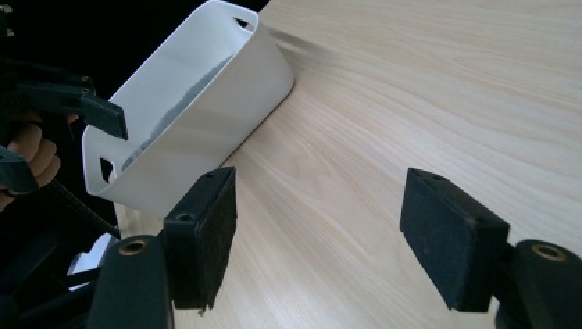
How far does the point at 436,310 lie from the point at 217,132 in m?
0.271

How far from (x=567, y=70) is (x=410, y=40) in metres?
0.143

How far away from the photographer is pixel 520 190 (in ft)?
0.678

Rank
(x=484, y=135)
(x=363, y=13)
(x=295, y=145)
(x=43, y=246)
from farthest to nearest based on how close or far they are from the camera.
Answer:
(x=43, y=246)
(x=363, y=13)
(x=295, y=145)
(x=484, y=135)

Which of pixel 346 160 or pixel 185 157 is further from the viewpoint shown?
pixel 185 157

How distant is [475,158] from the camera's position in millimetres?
232

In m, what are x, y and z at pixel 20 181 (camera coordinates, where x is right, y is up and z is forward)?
(-0.151, -0.009, 0.167)

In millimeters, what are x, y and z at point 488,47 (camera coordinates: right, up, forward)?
(180, 107, 274)

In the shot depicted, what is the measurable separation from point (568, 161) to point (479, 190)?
0.055m

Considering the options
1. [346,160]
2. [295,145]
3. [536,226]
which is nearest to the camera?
[536,226]

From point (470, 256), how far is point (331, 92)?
0.303 m

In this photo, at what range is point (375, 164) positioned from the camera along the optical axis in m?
0.275

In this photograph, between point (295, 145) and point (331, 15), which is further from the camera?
point (331, 15)

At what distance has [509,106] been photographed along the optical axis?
23.9 centimetres

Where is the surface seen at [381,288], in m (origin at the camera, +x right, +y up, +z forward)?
(0.066, -0.091, 0.222)

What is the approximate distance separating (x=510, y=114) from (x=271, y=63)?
0.237 meters

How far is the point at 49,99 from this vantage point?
0.745 ft

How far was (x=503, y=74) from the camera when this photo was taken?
0.255 m

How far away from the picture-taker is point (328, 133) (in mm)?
323

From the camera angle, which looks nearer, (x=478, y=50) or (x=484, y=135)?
(x=484, y=135)

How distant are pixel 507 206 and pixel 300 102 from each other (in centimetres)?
24.0

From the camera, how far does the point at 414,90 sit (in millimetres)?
293

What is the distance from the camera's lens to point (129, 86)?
0.455 m
